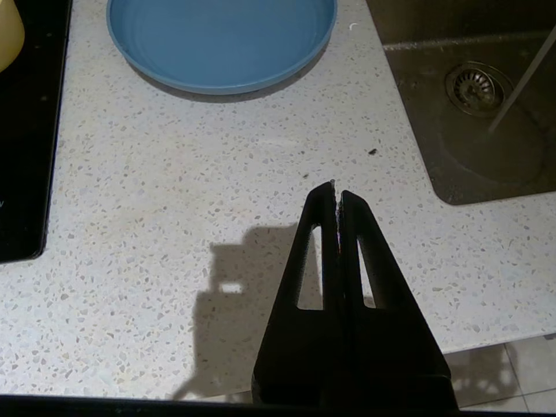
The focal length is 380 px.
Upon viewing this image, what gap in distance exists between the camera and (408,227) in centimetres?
26.4

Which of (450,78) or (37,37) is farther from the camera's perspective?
(450,78)

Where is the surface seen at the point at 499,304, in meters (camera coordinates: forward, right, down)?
(0.241, 0.148, 0.064)

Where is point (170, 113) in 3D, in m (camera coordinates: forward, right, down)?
(0.307, -0.086, -0.076)

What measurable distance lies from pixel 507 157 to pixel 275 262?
46.6 centimetres

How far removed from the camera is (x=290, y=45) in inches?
12.89

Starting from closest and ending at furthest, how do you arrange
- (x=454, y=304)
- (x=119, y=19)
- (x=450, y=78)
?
(x=454, y=304) < (x=119, y=19) < (x=450, y=78)

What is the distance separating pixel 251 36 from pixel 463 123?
39.2 cm

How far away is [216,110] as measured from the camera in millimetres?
308

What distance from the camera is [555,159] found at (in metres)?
0.545

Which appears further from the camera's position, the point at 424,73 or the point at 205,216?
the point at 424,73

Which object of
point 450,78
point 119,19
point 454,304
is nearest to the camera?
point 454,304

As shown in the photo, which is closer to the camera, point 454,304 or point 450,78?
point 454,304

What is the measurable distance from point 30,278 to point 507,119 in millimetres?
647

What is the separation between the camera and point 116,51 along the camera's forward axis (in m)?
0.335

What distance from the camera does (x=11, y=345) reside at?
23.6cm

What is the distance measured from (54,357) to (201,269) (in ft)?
0.332

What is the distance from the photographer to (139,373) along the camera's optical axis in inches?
8.98

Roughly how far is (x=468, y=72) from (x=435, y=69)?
55 millimetres

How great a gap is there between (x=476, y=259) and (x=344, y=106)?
0.157 metres

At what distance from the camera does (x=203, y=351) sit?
0.232 metres

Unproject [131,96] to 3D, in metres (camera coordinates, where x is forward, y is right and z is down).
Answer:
(0.314, -0.120, -0.092)

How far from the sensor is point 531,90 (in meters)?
0.602
